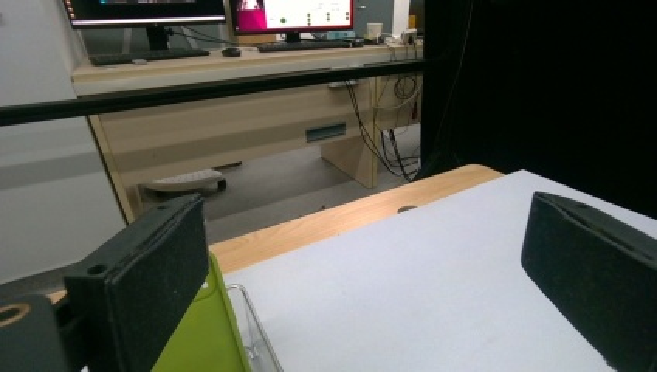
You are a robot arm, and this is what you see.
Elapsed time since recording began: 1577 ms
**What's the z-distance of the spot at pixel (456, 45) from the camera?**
1.4 m

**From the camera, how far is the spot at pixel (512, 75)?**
1.3 m

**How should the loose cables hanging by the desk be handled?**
Move them gently without tugging, so nothing gets unplugged or damaged.

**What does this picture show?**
Two dark gripper fingers reach over a white-topped table with a green object and a bent metal wire at its edge, while a desk with monitors and keyboards stands behind.

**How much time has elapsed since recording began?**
1577 ms have elapsed since recording began.

